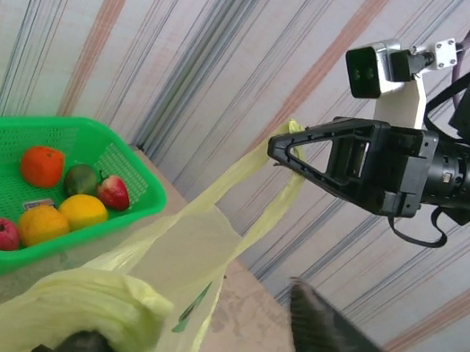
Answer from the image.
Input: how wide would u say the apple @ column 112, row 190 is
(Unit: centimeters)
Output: 6.1 centimeters
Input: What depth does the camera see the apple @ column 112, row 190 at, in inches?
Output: 26.9 inches
